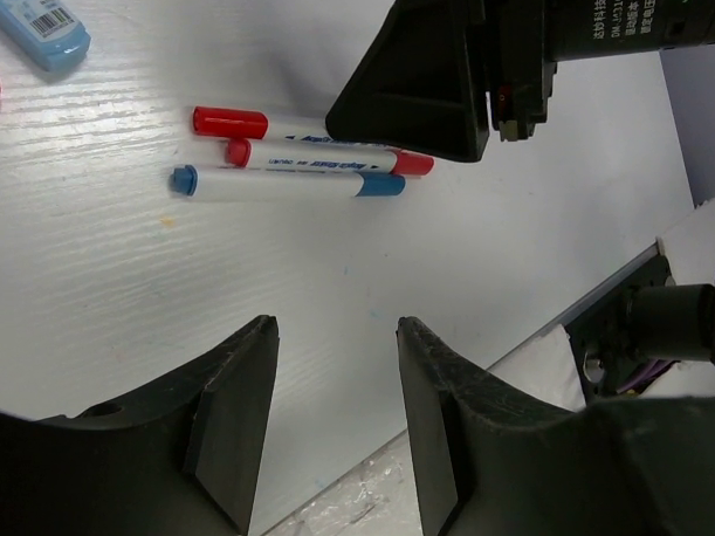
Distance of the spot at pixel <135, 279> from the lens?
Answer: About 0.177 m from the camera.
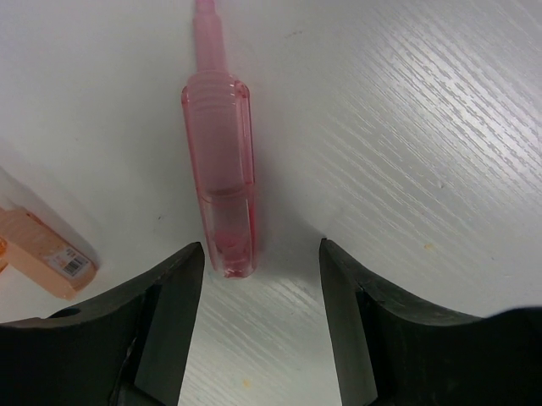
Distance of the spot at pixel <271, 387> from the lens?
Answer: About 0.173 m from the camera.
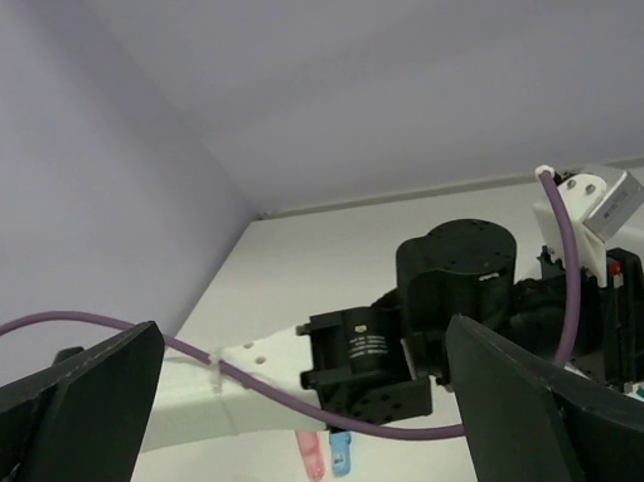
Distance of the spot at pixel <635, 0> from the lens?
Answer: About 0.574 m from the camera.
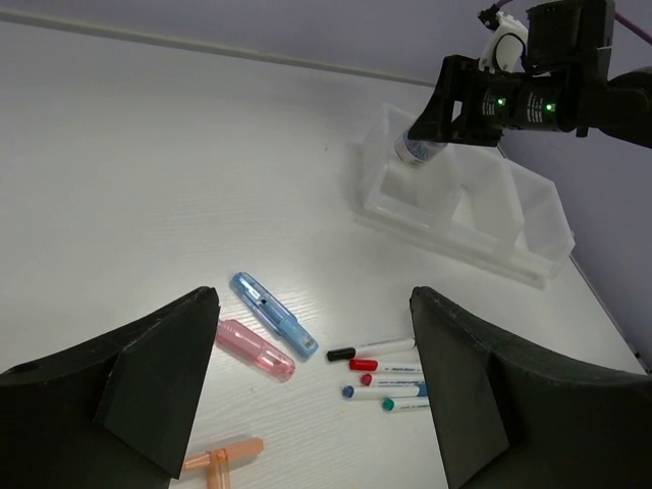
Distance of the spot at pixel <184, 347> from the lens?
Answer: About 0.116 m from the camera.
